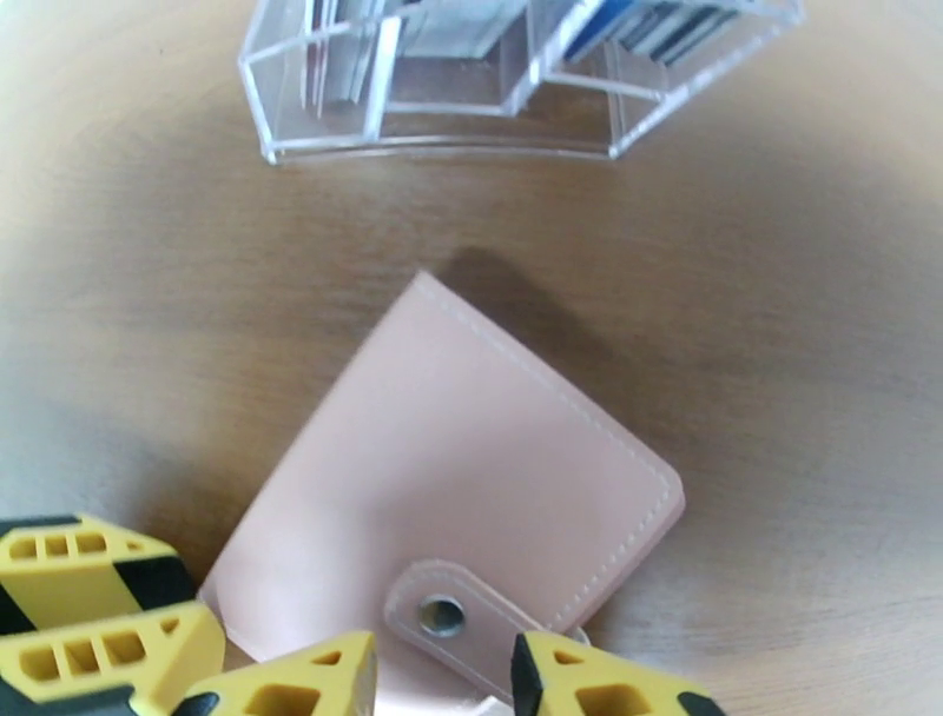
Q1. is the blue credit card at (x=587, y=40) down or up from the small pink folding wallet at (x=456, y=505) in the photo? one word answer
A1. Up

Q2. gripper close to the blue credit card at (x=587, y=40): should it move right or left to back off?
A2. Left

